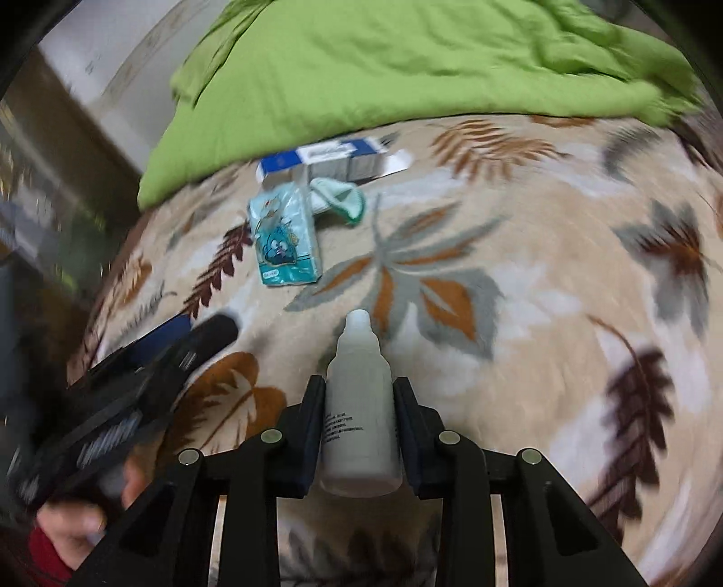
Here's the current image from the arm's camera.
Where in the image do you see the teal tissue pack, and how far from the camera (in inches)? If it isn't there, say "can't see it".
(285,239), 7.8 inches
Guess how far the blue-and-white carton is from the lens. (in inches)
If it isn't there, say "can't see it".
8.1 inches
